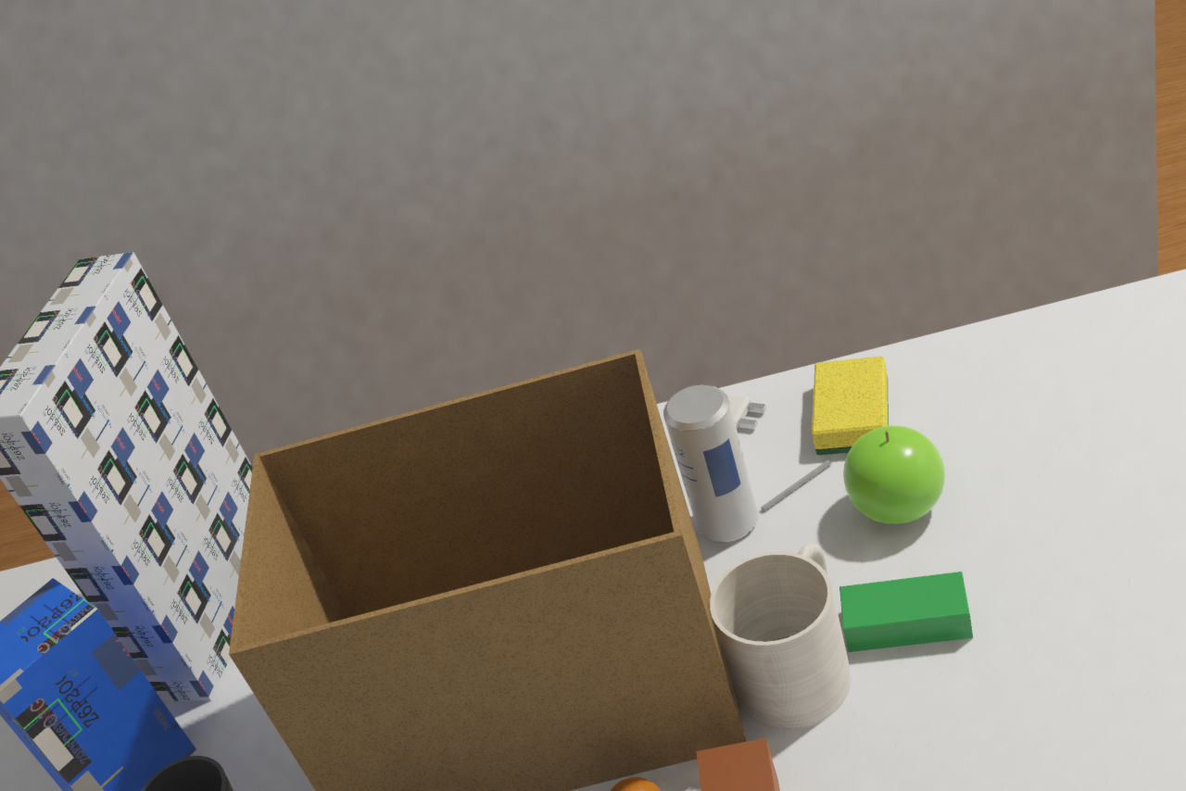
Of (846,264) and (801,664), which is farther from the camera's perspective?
(846,264)

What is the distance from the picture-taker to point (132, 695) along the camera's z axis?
3.600 ft

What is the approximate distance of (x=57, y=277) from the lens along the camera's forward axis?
156.2cm

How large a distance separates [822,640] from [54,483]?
564 mm

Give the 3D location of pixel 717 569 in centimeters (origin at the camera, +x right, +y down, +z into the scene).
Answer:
(10.2, 14.2, 116.5)

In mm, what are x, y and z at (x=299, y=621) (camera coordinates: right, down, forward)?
(-217, 168, 1056)

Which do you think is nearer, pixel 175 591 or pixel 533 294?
pixel 175 591

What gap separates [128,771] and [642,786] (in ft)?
1.382

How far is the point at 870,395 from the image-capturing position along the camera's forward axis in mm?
1236

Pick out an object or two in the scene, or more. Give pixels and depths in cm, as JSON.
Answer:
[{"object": "mug", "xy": [775, 611], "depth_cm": 107.0}, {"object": "can", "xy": [711, 462], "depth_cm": 112.4}]

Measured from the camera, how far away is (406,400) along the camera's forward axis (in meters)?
1.706

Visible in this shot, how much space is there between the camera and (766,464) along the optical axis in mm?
1244

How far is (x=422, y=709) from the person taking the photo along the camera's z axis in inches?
38.00

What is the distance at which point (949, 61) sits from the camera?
4.892 ft

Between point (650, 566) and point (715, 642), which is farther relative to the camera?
point (715, 642)

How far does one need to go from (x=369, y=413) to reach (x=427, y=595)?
22.60 inches

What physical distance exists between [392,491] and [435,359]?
58.4 centimetres

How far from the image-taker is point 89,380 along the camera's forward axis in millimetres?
1077
